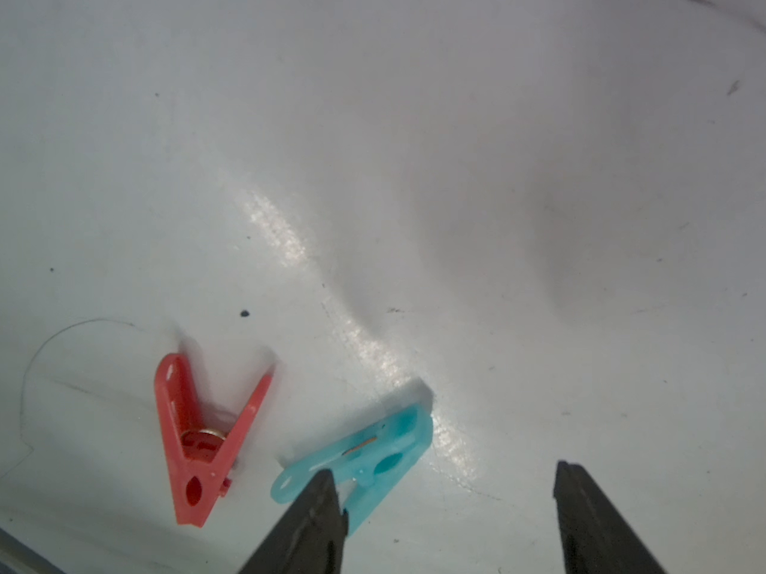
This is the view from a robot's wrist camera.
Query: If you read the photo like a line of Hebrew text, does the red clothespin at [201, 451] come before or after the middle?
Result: after
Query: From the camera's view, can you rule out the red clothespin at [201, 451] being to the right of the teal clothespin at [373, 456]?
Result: yes
